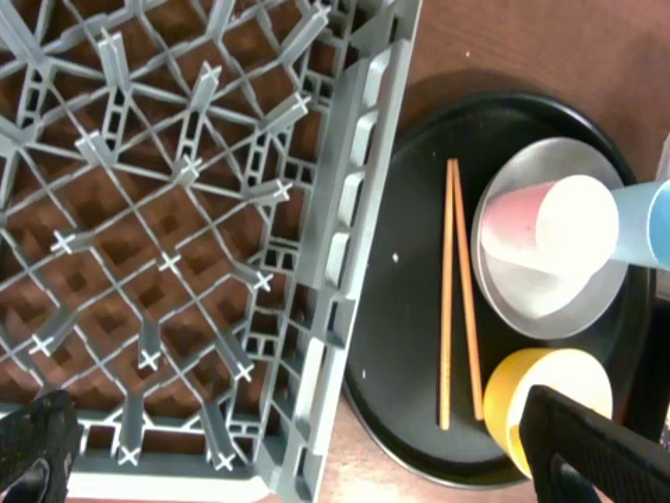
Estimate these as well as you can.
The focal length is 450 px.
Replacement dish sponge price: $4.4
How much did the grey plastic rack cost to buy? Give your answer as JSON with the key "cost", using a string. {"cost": "can't tell from the photo"}
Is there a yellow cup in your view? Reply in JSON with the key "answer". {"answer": "yes"}
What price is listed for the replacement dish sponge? The replacement dish sponge is listed at $4.4.
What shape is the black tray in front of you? The black tray is round.
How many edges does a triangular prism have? Nine edges
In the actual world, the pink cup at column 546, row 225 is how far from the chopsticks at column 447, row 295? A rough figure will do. 0.10 m
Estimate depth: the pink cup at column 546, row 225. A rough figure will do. 0.37 m
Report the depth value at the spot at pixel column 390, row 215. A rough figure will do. 0.38 m
